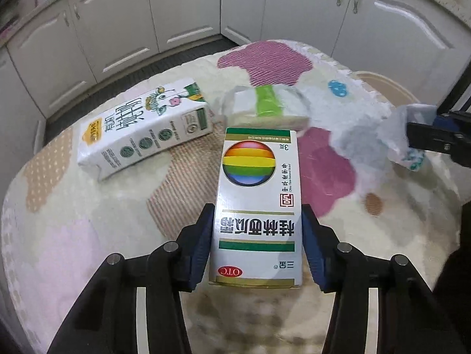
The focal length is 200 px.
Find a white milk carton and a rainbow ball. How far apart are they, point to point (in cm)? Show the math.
White milk carton: at (143, 130), depth ≈ 12.9 cm
Rainbow ball: at (249, 163), depth ≈ 12.6 cm
Difference in the image plane ≈ 8.2 cm
Depth difference = 12.9 - 12.6 = 0.3 cm
Total distance = √(difference in the image plane² + depth difference²) = √(8.2² + 0.3²) = 8.2 cm
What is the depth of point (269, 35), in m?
0.900
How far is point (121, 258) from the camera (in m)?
0.064
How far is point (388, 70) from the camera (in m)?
0.526
